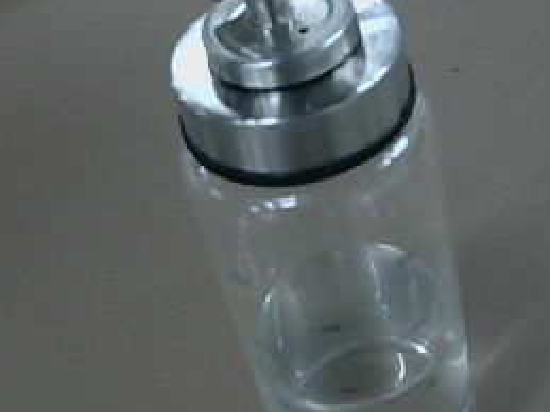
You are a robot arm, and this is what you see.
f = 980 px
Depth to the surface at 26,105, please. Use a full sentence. From the viewpoint of this photo, the surface at 26,105 is 19.4 in away.
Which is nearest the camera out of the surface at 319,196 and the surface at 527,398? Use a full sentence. Of the surface at 319,196 and the surface at 527,398, the camera is closer to the surface at 319,196.
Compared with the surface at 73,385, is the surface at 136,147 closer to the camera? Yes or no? No.
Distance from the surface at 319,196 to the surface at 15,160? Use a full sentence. The surface at 15,160 and the surface at 319,196 are 11.6 in apart.
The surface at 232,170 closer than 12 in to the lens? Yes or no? Yes.
